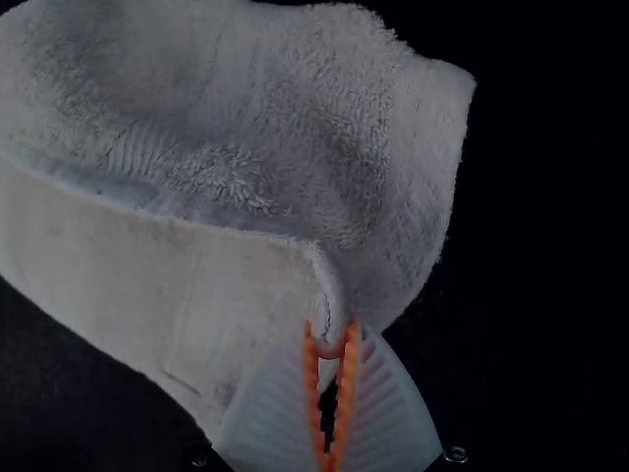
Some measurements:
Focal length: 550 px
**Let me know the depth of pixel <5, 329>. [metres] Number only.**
0.290

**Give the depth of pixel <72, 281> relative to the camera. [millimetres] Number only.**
206

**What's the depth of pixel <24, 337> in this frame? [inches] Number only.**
10.9

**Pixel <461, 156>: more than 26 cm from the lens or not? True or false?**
False.

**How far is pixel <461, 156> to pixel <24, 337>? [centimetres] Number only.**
26.7

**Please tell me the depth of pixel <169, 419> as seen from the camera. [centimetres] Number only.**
22.3

